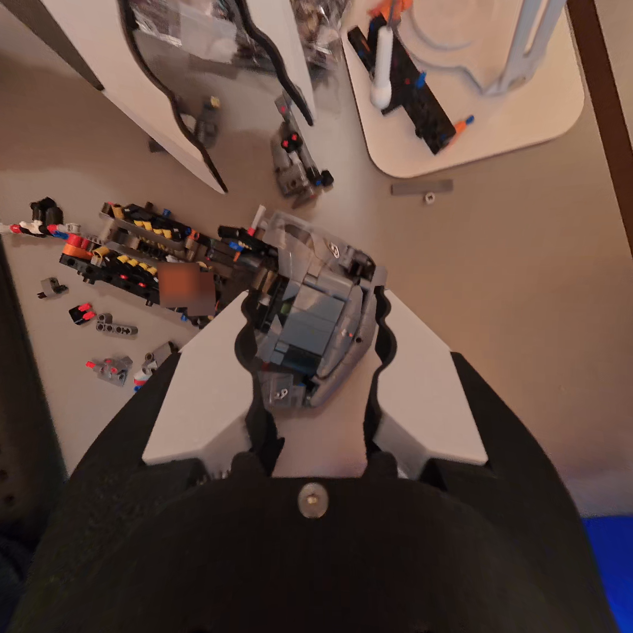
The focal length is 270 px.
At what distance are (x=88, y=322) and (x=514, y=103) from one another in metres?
0.396

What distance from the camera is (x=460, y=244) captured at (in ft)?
0.711

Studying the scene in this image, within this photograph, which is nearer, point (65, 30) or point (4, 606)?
point (65, 30)

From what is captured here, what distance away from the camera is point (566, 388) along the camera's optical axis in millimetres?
214

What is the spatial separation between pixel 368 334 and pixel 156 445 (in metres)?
0.153

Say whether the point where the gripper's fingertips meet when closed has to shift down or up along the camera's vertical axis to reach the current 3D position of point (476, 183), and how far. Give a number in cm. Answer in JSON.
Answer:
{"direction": "up", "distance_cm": 9.3}

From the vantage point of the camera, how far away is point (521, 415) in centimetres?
21.6

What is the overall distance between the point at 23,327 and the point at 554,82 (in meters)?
0.485

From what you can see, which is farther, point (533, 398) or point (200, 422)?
point (533, 398)

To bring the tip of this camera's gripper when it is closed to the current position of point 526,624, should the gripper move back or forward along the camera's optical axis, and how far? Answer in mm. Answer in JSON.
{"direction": "back", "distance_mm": 116}

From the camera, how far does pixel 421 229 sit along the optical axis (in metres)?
0.218

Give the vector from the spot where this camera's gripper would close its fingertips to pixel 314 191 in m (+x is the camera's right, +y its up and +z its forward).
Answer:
(-0.002, 0.085, 0.059)

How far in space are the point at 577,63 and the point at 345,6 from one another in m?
0.184

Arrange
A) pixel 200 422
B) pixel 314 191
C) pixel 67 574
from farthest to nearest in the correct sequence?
pixel 314 191 > pixel 200 422 > pixel 67 574

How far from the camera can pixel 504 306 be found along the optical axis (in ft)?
0.707

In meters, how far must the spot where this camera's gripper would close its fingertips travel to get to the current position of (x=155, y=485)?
0.115

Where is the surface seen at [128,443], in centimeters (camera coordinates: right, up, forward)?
(-4.4, -3.0, 6.2)

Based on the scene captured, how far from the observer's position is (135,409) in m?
0.070

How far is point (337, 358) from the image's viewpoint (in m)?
0.183

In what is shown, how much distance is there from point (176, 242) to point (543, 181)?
29.1cm

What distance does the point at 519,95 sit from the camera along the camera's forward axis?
0.684ft

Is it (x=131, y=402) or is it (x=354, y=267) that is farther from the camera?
(x=354, y=267)

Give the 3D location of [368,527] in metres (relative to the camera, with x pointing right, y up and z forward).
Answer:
(0.009, -0.037, 0.046)

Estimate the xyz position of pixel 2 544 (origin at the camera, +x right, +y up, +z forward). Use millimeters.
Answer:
(-247, -179, 209)

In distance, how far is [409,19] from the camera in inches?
8.16

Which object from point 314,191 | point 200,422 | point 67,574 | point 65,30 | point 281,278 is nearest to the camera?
point 67,574

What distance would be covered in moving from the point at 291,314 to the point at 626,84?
1.040 ft
